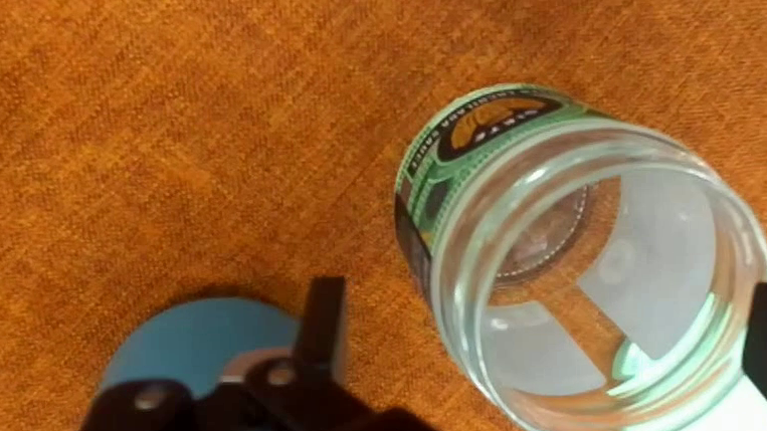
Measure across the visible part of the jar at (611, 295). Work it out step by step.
True size ≈ 12.6 cm
Endpoints: (434, 118), (719, 402)
Size in the image = sqrt((719 - 434)^2 + (402 - 118)^2) = 402 px
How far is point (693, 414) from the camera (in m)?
0.19
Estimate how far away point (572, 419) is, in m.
0.20
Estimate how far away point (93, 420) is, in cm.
10.2
